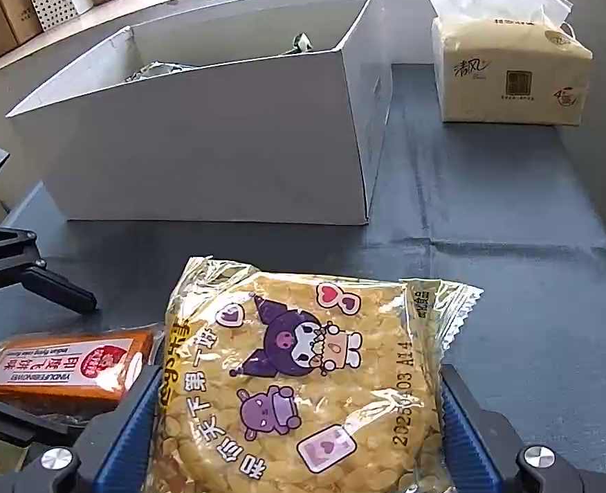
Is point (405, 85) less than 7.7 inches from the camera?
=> no
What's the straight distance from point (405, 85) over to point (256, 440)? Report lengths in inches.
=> approx. 16.1 inches
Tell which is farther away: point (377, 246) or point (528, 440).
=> point (377, 246)
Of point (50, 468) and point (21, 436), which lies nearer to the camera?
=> point (50, 468)
